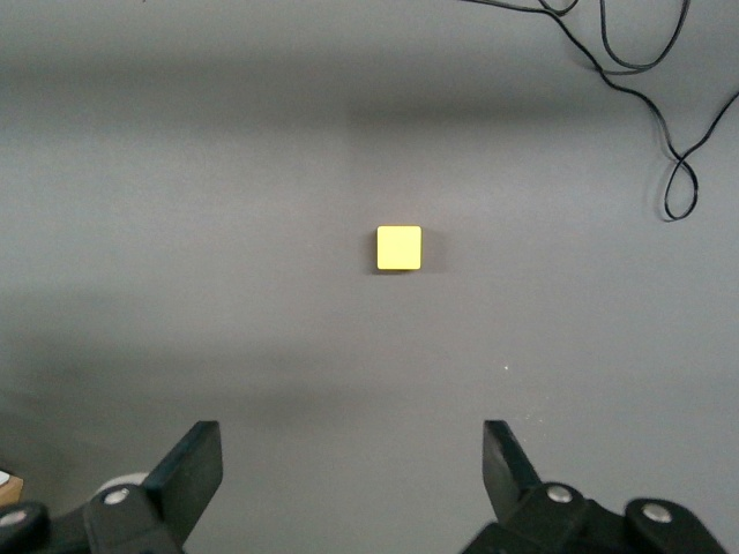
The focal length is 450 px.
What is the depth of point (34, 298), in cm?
60.1
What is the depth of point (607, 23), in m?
0.526
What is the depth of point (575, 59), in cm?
53.2
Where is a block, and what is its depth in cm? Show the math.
Location: (398, 247)
Opposite edges: (377, 248), (422, 248)
Span in the image = 422 - 377 = 45 px
Real span ≈ 5.2 cm
Distance = focal length × real span / span in the image = 450 × 5.2 / 45 = 52.0 cm
